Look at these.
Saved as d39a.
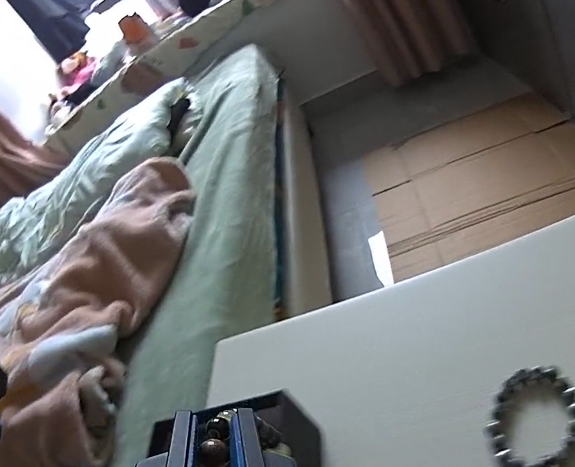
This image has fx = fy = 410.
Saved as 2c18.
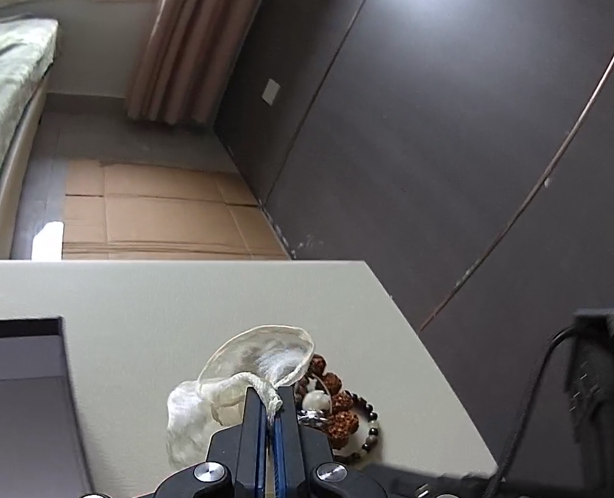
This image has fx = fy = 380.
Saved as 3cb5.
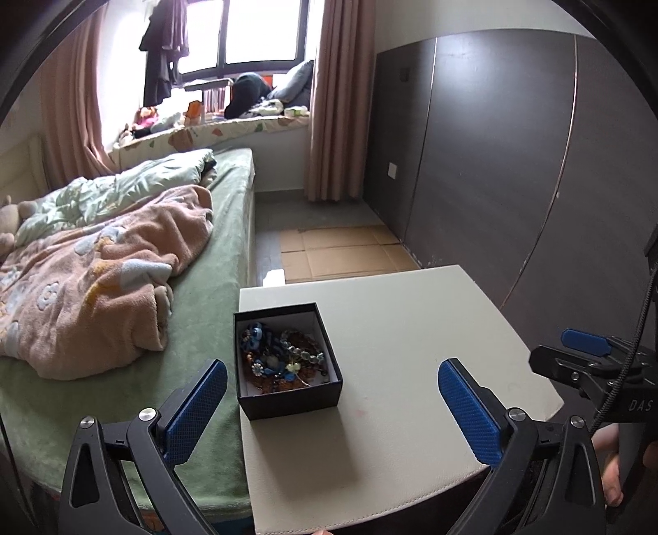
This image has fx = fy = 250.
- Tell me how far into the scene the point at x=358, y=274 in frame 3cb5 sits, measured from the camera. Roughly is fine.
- 120 centimetres
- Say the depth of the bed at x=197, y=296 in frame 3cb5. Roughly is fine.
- 39 centimetres
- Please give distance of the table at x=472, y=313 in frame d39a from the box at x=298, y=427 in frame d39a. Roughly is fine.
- 15 centimetres
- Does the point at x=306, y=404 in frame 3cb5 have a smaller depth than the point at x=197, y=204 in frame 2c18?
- yes
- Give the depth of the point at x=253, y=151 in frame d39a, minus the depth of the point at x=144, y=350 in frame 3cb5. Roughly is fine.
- 51 centimetres
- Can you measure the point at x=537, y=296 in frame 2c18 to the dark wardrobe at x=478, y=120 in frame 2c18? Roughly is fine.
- 37 centimetres
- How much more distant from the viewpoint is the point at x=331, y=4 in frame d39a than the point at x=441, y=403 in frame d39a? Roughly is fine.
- 124 centimetres
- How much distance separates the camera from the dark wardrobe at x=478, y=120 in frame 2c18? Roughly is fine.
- 70 centimetres
